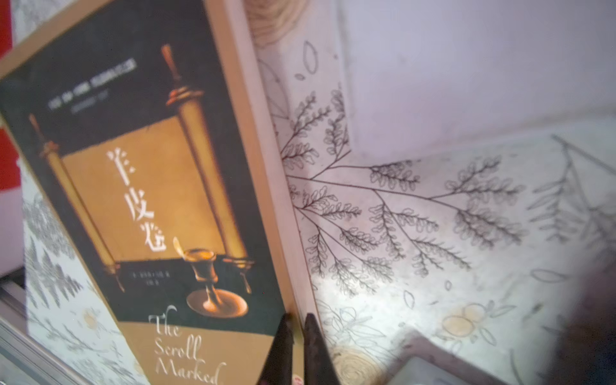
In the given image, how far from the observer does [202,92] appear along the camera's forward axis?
7.9 cm

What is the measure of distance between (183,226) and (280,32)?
8.6cm

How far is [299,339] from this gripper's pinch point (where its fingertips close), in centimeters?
0.9

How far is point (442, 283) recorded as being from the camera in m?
0.095

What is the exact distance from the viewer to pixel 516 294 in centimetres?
8.8

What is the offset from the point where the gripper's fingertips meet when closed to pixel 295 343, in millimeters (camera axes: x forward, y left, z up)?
(7, 1, -11)

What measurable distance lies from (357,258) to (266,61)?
0.287 feet

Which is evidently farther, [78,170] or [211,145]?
[78,170]

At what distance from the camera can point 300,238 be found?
0.105 meters

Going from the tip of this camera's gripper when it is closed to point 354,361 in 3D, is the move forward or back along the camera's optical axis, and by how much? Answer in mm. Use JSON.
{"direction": "forward", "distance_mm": 28}

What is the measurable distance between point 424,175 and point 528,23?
0.047 meters

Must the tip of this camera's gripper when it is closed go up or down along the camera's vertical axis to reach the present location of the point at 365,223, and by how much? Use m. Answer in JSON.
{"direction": "up", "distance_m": 0.042}

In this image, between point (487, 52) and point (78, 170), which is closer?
point (487, 52)

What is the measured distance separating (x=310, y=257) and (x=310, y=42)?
3.37 inches

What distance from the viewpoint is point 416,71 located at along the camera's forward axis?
0.073 metres

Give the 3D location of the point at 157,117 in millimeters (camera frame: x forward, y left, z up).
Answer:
(86, 57, 31)

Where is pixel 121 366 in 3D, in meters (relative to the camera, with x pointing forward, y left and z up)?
(0.200, 0.166, -0.143)

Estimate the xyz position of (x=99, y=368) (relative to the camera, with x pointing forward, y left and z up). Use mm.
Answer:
(214, 200, -155)

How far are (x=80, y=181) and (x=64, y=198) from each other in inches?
0.77

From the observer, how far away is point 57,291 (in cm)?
18.5

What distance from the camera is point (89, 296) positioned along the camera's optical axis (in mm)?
174

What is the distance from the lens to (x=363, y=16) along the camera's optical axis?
2.81 inches

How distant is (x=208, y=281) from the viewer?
107mm

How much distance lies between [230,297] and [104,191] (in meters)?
0.080
